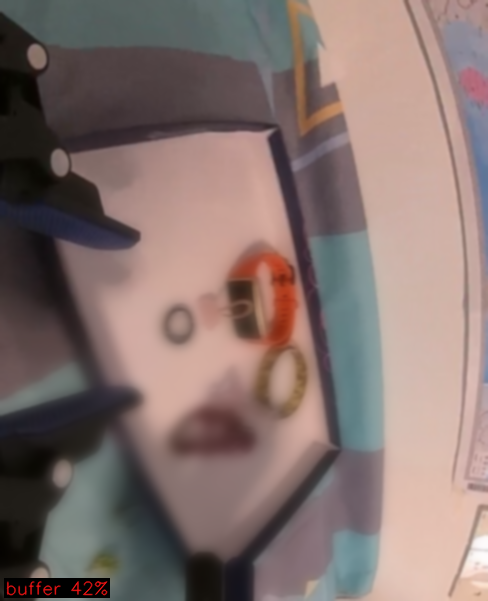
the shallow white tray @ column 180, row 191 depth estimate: 22.0 cm.
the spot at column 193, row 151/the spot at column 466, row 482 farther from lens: The spot at column 466, row 482.
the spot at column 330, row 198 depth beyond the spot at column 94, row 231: 23.6 cm.
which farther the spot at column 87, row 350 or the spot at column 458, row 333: The spot at column 458, row 333.
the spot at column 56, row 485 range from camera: 6.8 cm.
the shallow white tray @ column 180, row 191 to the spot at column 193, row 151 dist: 3.1 cm.
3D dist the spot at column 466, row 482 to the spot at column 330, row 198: 36.2 cm.
